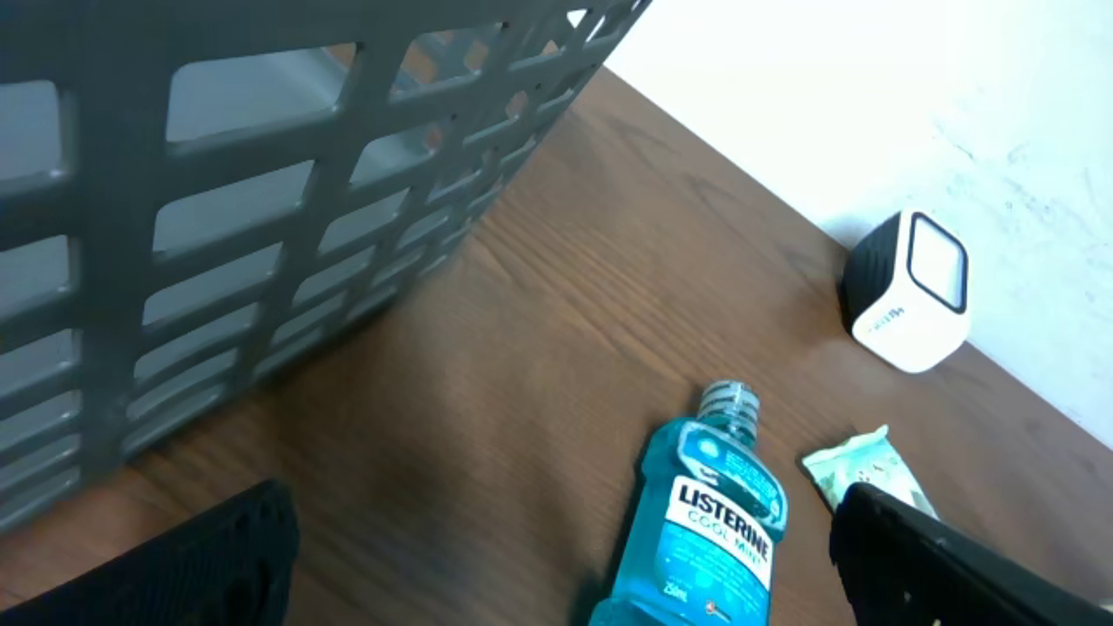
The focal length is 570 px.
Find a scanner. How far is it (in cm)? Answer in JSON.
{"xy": [906, 291], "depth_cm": 44.9}
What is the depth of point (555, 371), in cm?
28.6
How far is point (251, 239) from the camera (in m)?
0.100
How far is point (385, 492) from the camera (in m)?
0.207
